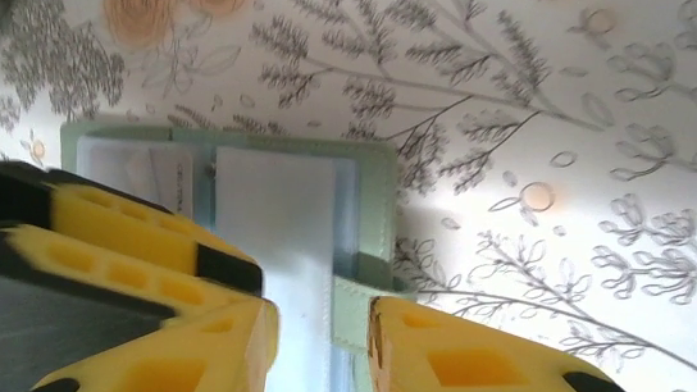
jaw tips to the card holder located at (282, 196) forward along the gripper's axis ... 0.07 metres
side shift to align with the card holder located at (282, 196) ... 0.01 metres to the left
